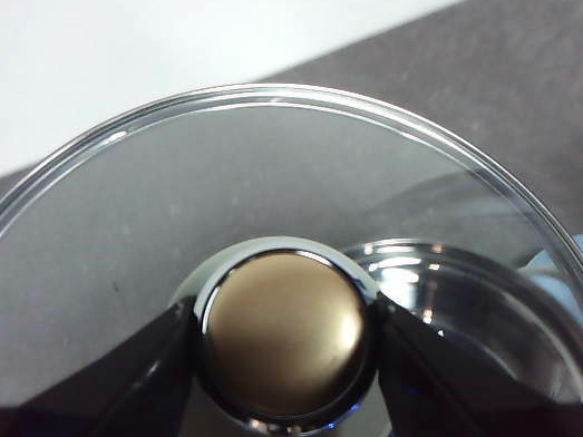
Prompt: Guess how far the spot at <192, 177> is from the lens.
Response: 592 mm.

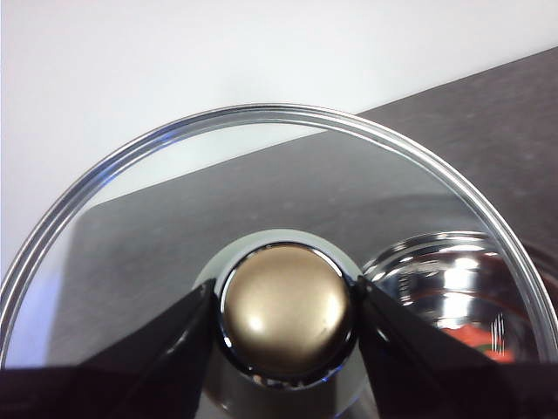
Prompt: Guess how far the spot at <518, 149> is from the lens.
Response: 694 mm.

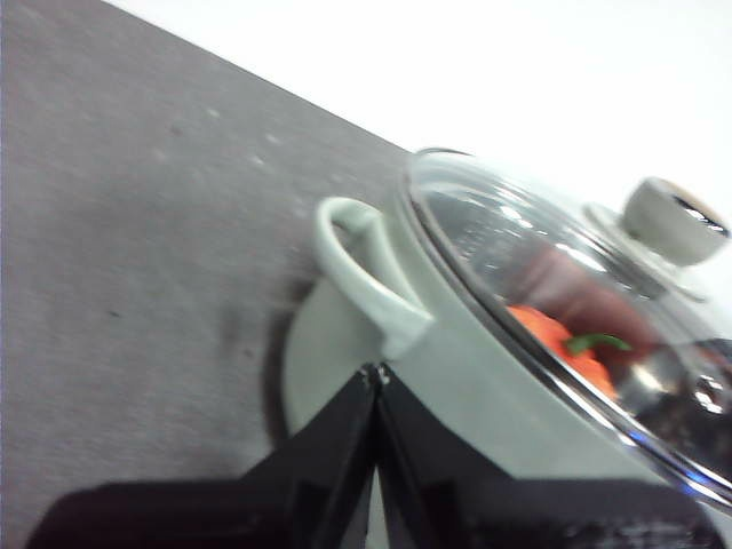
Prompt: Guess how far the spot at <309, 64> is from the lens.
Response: 721 mm.

